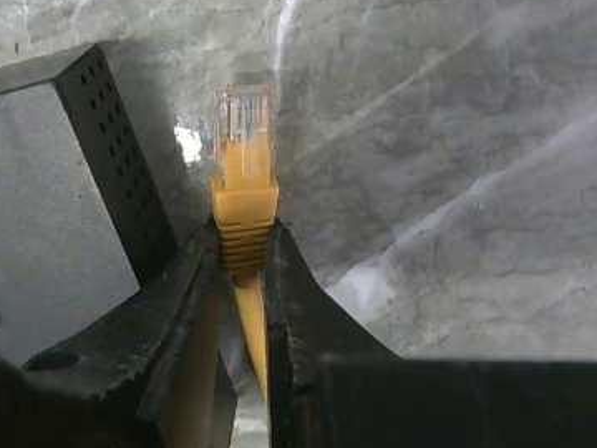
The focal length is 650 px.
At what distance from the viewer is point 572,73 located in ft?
0.422

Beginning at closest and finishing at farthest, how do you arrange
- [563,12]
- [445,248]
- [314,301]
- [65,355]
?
[65,355], [314,301], [563,12], [445,248]

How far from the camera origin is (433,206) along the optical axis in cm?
14.5

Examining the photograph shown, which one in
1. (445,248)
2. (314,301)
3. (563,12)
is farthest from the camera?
(445,248)

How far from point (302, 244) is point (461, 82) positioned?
5.1 cm

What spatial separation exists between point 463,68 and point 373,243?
0.145ft

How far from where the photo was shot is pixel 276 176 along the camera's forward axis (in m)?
0.143

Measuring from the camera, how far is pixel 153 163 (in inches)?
5.62

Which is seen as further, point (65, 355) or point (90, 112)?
point (90, 112)

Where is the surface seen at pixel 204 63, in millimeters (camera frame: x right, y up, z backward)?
(-19, 33, -131)

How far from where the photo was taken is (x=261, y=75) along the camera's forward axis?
13.1 cm

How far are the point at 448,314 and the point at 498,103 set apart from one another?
5.3 centimetres

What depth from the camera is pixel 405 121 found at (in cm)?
13.5

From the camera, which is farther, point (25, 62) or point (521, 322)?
point (521, 322)

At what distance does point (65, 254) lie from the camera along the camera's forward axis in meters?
0.124

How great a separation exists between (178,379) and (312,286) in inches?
1.66

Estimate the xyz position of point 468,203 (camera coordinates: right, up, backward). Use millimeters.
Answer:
(37, 5, -144)

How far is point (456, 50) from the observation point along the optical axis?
12.7 cm

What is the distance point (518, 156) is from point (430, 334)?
1.96 inches

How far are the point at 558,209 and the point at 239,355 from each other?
3.67 inches

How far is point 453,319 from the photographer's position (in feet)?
0.527

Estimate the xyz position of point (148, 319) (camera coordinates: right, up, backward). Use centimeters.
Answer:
(-2.1, -1.3, -9.0)

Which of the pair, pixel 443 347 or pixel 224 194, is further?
pixel 443 347
